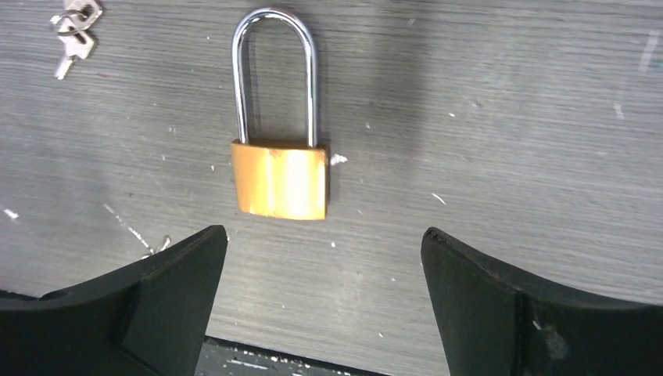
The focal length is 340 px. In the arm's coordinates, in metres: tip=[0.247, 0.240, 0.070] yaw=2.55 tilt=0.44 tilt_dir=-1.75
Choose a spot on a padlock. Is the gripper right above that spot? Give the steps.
Padlock: pixel (279, 168)
Where the gripper would land: (341, 174)
Offset right in the picture ≈ -0.033 m
Offset up in the picture ≈ 0.009 m
Picture right, in the arm's axes = (cos(yaw), sin(yaw)) = (cos(2.55), sin(2.55)) = (-0.830, 0.558)
Picture up, in the arm's axes = (-sin(yaw), cos(yaw)) = (-0.558, -0.830)
Move = offset right · picture right + offset up · picture up = -0.033 · (-0.830, 0.558) + 0.009 · (-0.558, -0.830) = (0.022, -0.026) m
Goal = tip + move = (0.247, 0.240) + (0.022, -0.026) = (0.269, 0.214) m
Length of the move = √(0.022² + (-0.026)²) = 0.034 m
Lined up (within 0.02 m)? 0.034 ≥ 0.02, so no
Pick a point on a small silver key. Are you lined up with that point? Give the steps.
Small silver key: pixel (79, 43)
Where the gripper would land: (341, 174)
Offset right in the picture ≈ -0.152 m
Offset up in the picture ≈ 0.072 m
Picture right, in the arm's axes = (cos(yaw), sin(yaw)) = (cos(2.55), sin(2.55)) = (-0.830, 0.558)
Picture up, in the arm's axes = (-sin(yaw), cos(yaw)) = (-0.558, -0.830)
Move = offset right · picture right + offset up · picture up = -0.152 · (-0.830, 0.558) + 0.072 · (-0.558, -0.830) = (0.086, -0.145) m
Goal = tip + move = (0.247, 0.240) + (0.086, -0.145) = (0.333, 0.095) m
Length of the move = √(0.086² + (-0.145)²) = 0.169 m
Lined up (within 0.02 m)? 0.169 ≥ 0.02, so no
